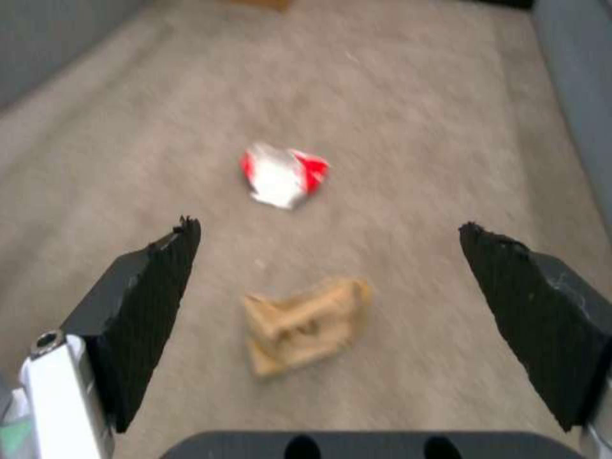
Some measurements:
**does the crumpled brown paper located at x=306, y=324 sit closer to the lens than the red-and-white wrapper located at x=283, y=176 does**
yes

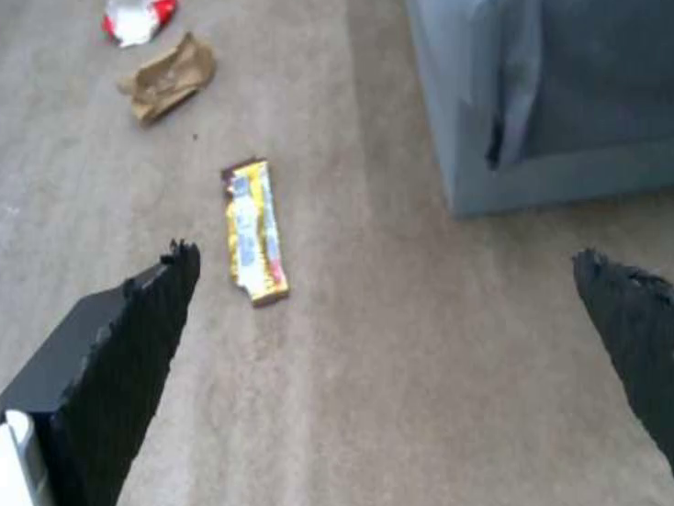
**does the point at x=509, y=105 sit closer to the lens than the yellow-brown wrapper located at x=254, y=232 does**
yes

